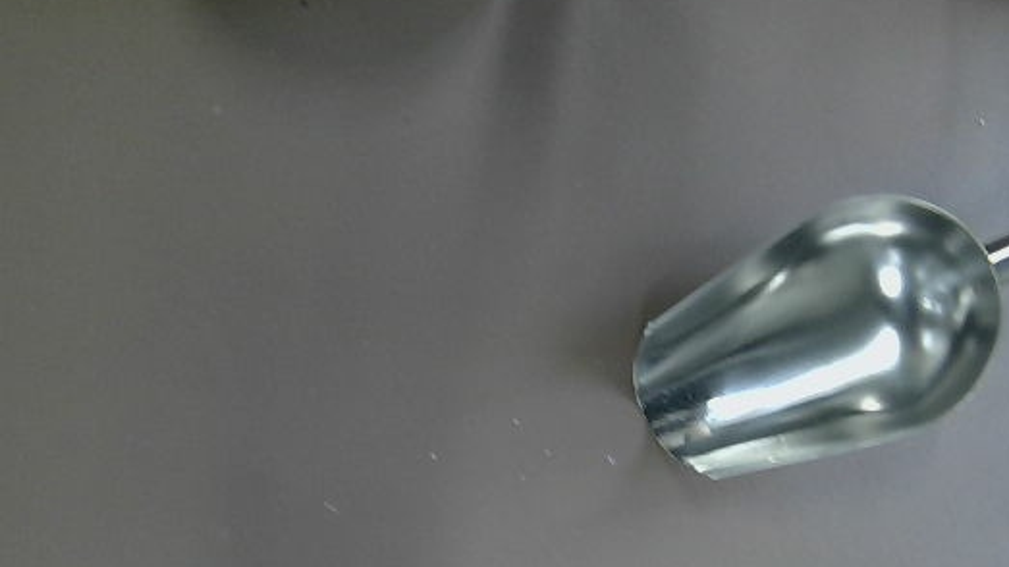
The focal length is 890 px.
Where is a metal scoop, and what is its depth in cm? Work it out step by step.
Location: (838, 340)
Edge pixels: (869, 197), (977, 375)
Size in pixels = √((977 − 869)² + (375 − 197)²) = 208 px
Actual size ≈ 8.3 cm
Depth = focal length × actual size / size in pixels = 890 × 8.3 / 208 = 35.5 cm
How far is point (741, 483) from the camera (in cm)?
39.1
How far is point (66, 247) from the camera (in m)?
0.37
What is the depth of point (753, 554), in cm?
39.1
